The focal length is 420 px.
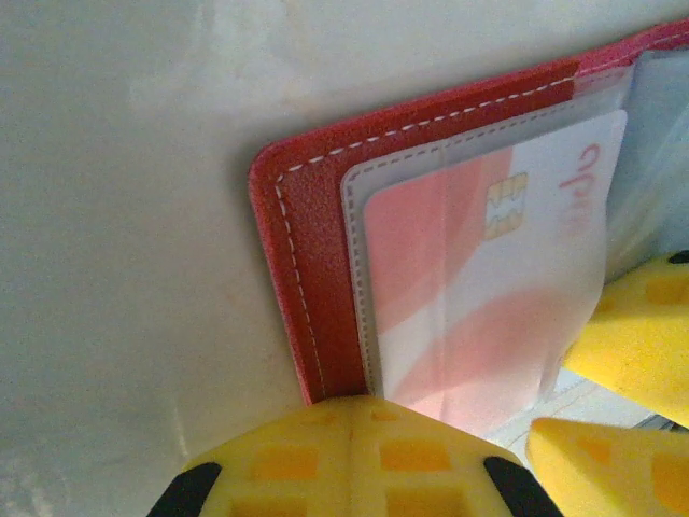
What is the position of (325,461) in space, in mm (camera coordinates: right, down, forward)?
(-3, 31, 64)

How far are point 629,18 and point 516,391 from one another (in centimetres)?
9.0

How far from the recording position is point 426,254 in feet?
0.239

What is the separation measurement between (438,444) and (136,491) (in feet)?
0.176

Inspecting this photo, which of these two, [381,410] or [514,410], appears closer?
[381,410]

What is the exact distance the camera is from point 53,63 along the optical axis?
0.131 feet

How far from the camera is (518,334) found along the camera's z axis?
0.328ft

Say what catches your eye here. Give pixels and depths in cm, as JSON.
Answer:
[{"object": "open wallet", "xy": [306, 226], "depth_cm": 6.0}]

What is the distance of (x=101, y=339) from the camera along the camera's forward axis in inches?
2.22

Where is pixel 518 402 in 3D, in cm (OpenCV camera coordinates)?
(5.0, 4.1, 12.1)

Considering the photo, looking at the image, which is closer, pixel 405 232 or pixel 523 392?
pixel 405 232

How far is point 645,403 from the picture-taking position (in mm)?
113

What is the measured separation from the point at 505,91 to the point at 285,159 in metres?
0.037

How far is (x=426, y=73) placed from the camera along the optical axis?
0.060 metres

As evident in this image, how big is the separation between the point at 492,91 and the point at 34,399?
0.078 meters

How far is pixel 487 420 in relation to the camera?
0.118 m

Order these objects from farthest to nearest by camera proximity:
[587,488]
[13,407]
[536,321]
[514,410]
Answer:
[514,410] > [536,321] > [587,488] > [13,407]

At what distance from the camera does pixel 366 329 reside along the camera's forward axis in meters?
0.075
